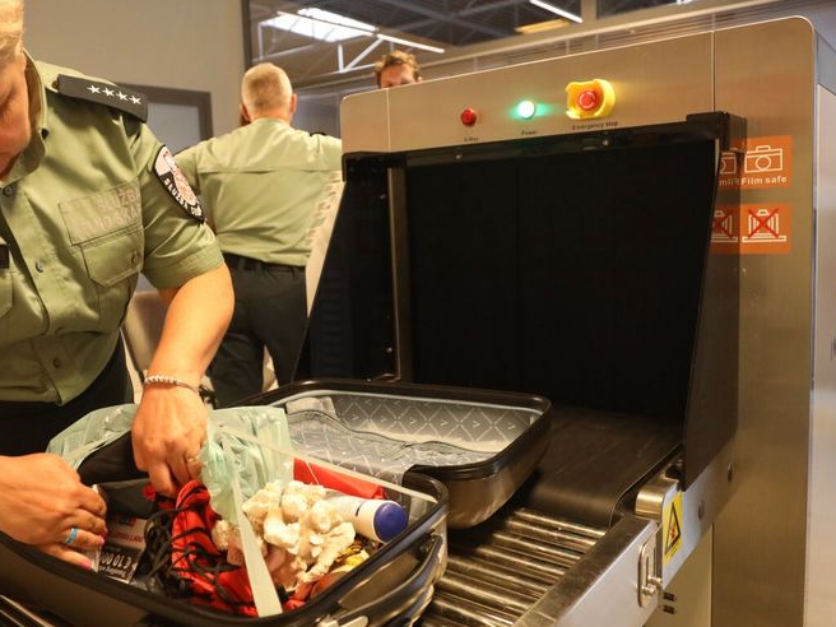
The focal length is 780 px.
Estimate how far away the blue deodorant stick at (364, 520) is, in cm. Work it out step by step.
Opposite edges: (329, 501), (406, 511)
Real size ≈ 6.7 cm
Apparent size = √((406 − 329)² + (511 − 501)²) = 78 px
Depth = focal length × real size ÷ apparent size = 780 × 6.7 ÷ 78 = 67.0 cm
